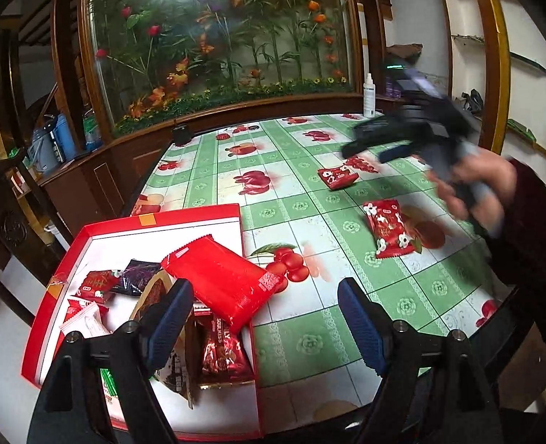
The large red packet near (222, 278) is how far from the camera? [inches]
=> approximately 6.7 in
Along the viewing direction, how far away is the point at (265, 66)? [inches]
=> approximately 46.7 in
Now find how far the large red packet near (222, 278) is from the point at (321, 243). [inches]
=> approximately 5.2 in
Work out how far the point at (228, 118) is from the camera's viewpoint. [inches]
=> approximately 49.0 in
Quick one: the white spray bottle near (369, 95) nearer the lens than the green tablecloth near (312, 345)? (Y/N)
=> N
Is the point at (245, 126) farther from the camera than the point at (321, 243), or is it the other way around?
=> the point at (245, 126)
